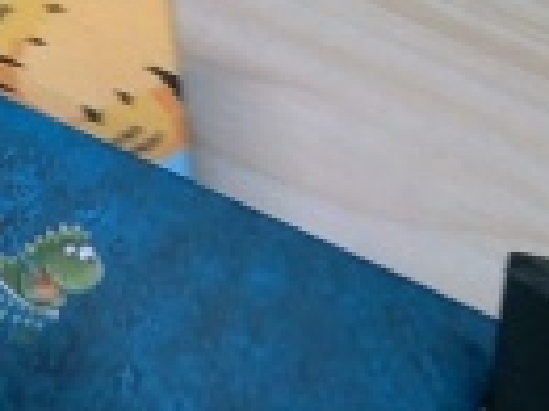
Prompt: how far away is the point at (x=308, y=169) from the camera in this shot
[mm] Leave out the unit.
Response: 167

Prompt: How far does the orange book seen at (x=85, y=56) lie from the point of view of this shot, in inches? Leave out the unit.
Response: 5.7

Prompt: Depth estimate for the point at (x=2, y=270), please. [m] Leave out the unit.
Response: 0.107

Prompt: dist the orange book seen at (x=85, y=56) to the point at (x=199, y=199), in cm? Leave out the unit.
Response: 5.4

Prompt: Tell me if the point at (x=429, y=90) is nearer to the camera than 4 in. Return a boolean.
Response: false

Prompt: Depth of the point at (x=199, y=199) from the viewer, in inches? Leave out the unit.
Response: 4.0

